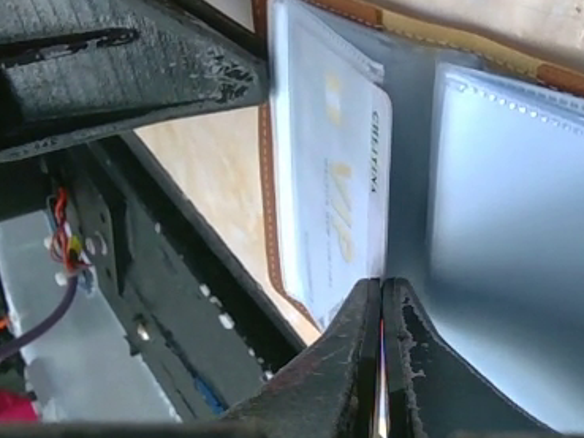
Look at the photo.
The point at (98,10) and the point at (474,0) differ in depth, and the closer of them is the point at (474,0).
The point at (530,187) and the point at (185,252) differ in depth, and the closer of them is the point at (530,187).
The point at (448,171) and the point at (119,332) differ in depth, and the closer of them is the point at (448,171).
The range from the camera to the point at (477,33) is 12.7 centimetres.
